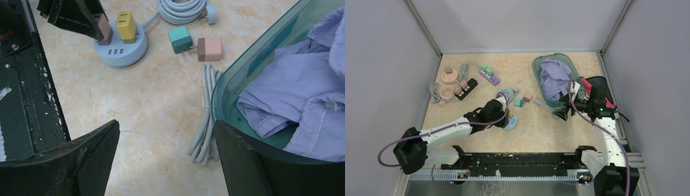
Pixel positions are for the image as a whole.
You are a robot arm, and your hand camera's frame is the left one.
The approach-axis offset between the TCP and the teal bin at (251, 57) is 137 mm.
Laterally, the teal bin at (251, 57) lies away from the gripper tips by 124 mm right.
